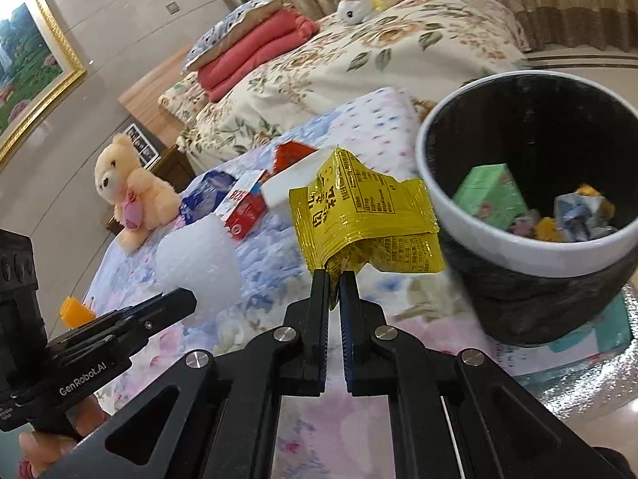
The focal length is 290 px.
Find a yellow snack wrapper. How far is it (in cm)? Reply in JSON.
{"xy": [355, 215], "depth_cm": 11.1}
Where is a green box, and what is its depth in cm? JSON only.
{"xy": [489, 194], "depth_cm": 16.8}
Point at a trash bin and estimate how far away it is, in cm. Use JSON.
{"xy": [563, 132], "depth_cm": 20.5}
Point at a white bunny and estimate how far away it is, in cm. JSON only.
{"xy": [355, 9], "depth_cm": 87.0}
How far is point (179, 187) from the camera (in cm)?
126.6
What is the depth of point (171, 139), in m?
1.35
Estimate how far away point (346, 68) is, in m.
0.69
